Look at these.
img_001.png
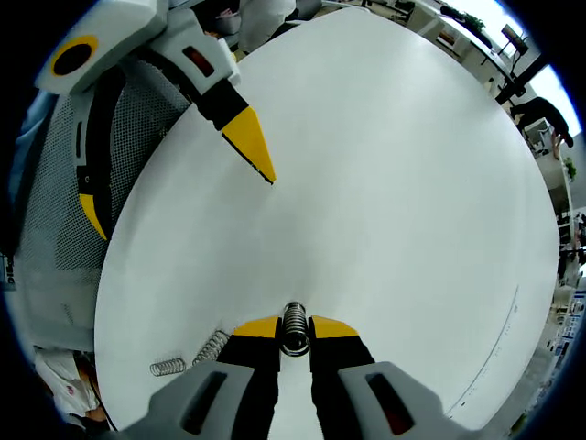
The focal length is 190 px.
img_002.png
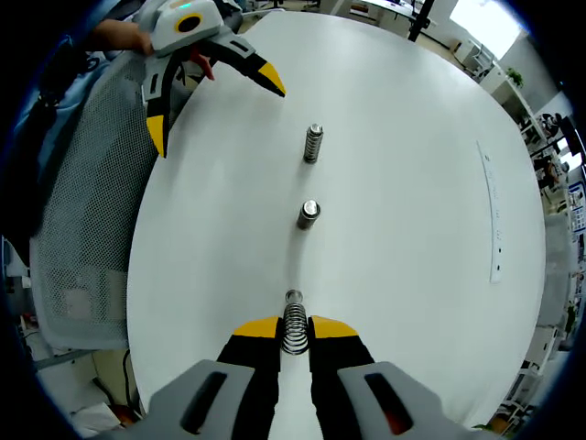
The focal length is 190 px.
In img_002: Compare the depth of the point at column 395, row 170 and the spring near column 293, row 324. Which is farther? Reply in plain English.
The point at column 395, row 170, it's more distant.
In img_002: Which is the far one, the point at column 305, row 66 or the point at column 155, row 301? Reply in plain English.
The point at column 305, row 66, it's more distant.
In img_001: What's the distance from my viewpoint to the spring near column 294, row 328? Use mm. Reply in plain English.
I'd say 98 mm.
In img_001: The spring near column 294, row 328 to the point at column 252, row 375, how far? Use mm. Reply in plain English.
Best guess: 50 mm.
